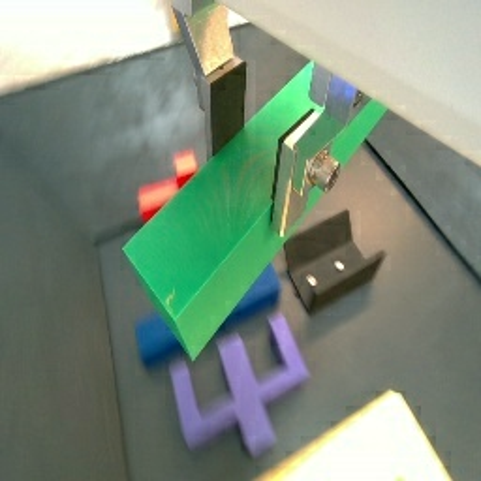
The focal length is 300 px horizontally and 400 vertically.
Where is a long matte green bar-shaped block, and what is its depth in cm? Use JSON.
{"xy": [196, 260], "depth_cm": 13.8}
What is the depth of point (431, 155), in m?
0.54
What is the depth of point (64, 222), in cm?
46.4
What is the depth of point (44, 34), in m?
0.52
